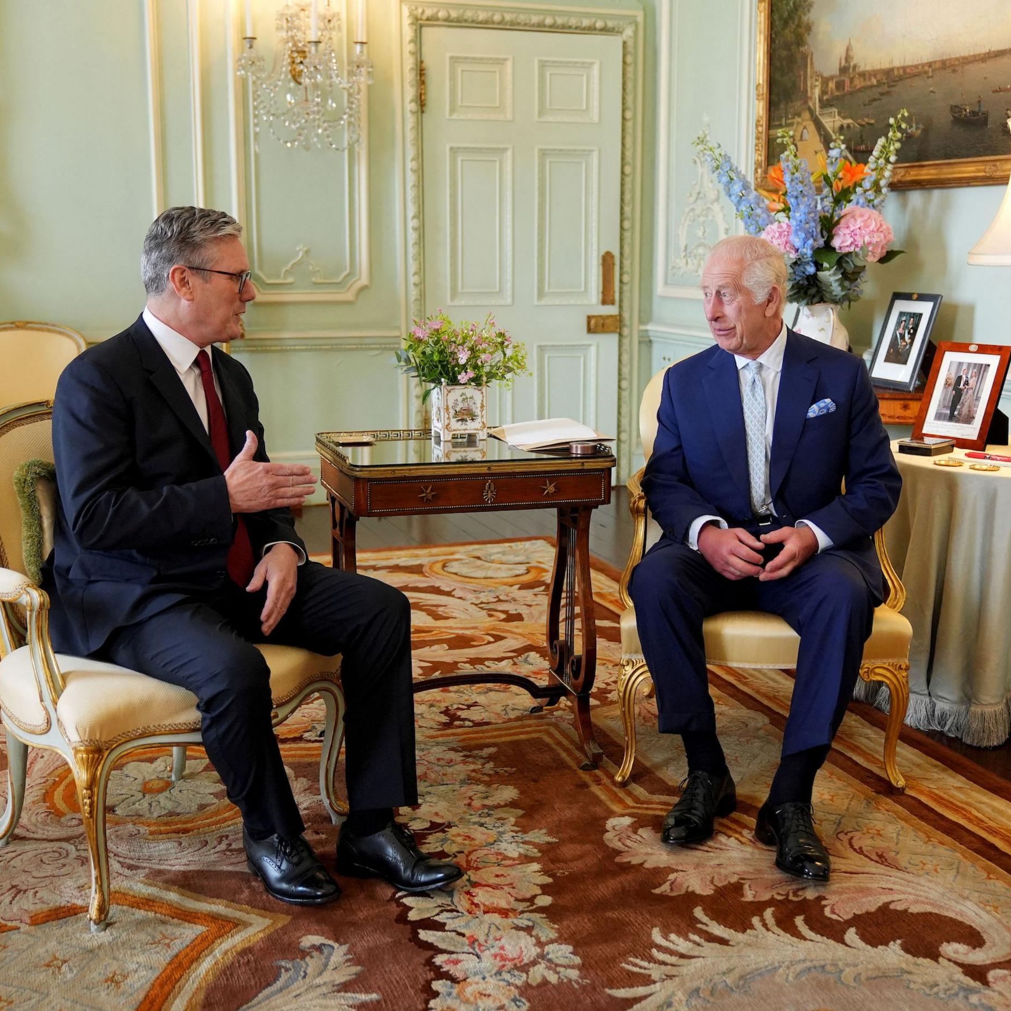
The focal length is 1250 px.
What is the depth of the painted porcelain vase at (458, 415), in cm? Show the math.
Opposite edges: (458, 384), (458, 445)
Real size ≈ 15.4 cm
Size in pixels = 445 − 384 = 61 px
Depth = focal length × real size / size in pixels = 1250 × 15.4 / 61 = 315.6 cm
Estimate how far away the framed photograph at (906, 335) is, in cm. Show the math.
Opposite edges: (916, 293), (889, 388)
Real size ≈ 33.9 cm
Size in pixels = √((916 − 889)² + (388 − 293)²) = 99 px
Depth = focal length × real size / size in pixels = 1250 × 33.9 / 99 = 428.0 cm
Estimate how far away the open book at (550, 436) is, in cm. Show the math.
Opposite edges: (489, 431), (613, 440)
Real size ≈ 31.3 cm
Size in pixels = √((613 − 489)² + (440 − 431)²) = 124 px
Depth = focal length × real size / size in pixels = 1250 × 31.3 / 124 = 315.5 cm
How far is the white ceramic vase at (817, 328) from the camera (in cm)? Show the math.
Opposite edges: (791, 325), (849, 348)
Real size ≈ 21.2 cm
Size in pixels = √((849 − 791)² + (348 − 325)²) = 62 px
Depth = focal length × real size / size in pixels = 1250 × 21.2 / 62 = 427.4 cm
